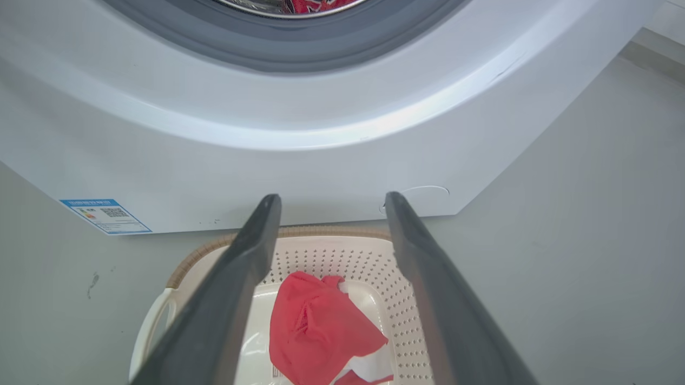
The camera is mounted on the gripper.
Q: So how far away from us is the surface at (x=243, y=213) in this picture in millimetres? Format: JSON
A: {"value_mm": 406}
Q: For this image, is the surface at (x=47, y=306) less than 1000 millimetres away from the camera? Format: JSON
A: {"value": true}
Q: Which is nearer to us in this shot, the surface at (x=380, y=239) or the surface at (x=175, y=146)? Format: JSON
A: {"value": "surface at (x=175, y=146)"}
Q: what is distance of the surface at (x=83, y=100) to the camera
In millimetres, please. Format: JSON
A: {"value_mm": 212}
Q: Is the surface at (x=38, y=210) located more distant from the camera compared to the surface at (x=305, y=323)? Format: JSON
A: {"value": true}
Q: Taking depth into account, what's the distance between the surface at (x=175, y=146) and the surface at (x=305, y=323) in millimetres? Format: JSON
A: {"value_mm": 247}
